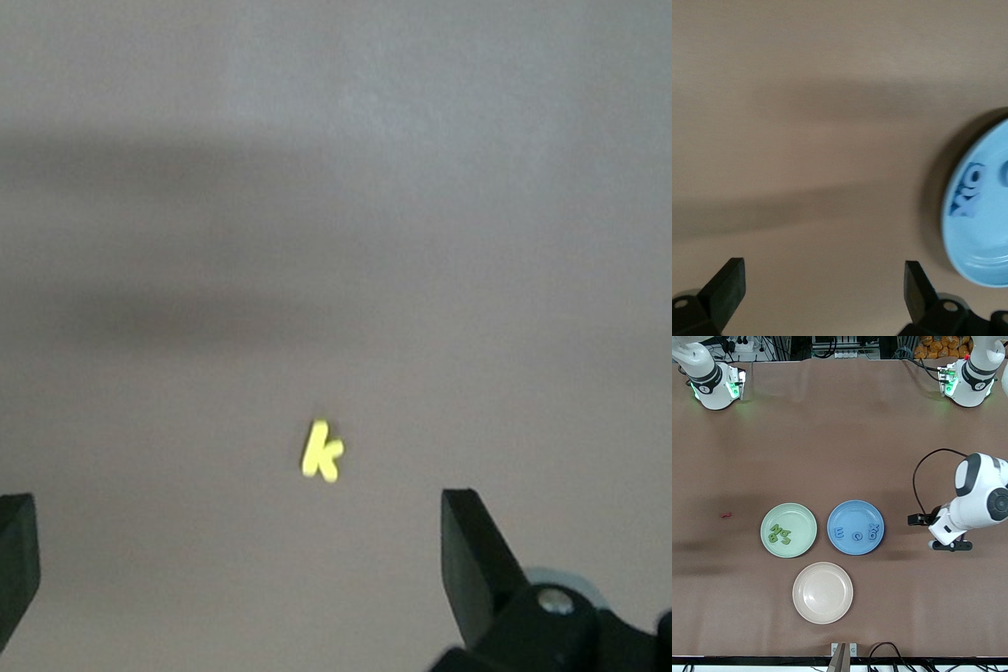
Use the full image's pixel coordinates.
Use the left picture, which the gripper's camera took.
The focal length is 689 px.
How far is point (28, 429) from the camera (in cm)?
40.6
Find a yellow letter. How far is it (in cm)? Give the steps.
Pixel: (321, 451)
Edges: (317, 474), (328, 425)
Size in pixels = sqrt((328 - 317)^2 + (474 - 425)^2) = 50 px
Actual size: about 3.1 cm
Distance from the camera = focal length * actual size / size in pixels = 689 * 3.1 / 50 = 42.7 cm
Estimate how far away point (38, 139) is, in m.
0.378
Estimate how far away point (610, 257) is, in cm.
39.6
